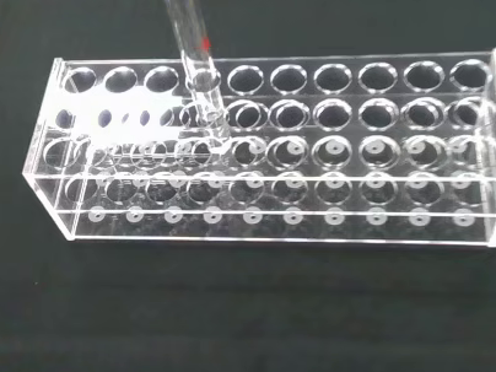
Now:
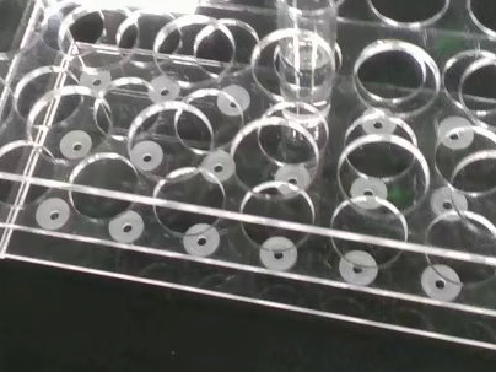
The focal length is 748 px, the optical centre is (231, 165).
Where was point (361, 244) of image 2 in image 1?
[254, 205]
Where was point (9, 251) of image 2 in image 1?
[77, 233]
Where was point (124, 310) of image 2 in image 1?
[139, 253]
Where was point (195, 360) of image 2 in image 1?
[177, 270]
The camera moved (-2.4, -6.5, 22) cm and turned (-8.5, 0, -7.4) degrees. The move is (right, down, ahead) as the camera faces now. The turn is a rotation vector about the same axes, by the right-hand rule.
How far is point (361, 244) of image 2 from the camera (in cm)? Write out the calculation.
Match in image 1: (254, 205)
Lens distortion: small
Corrected for the turn = (254, 205) rotated by (8.5, 0, 7.4) degrees = (256, 97)
Shift in y = 97 - 244 = -147 px
Pixels from centre = 97 - 165 = -68 px
Depth = (focal length * move down - pixels from centre * move ahead) / shift = (748 * (-6.5) - (-68) * 22) / (-147) = (-4862 - (-1496)) / (-147) = -3366 / (-147) = 22.9 cm
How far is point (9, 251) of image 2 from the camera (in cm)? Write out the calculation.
Match in image 1: (77, 233)
Lens distortion: small
Corrected for the turn = (77, 233) rotated by (8.5, 0, 7.4) degrees = (77, 102)
Shift in y = 102 - 251 = -149 px
Pixels from centre = 102 - 165 = -63 px
Depth = (focal length * move down - pixels from centre * move ahead) / shift = (748 * (-6.5) - (-63) * 22) / (-149) = (-4862 - (-1386)) / (-149) = -3476 / (-149) = 23.3 cm
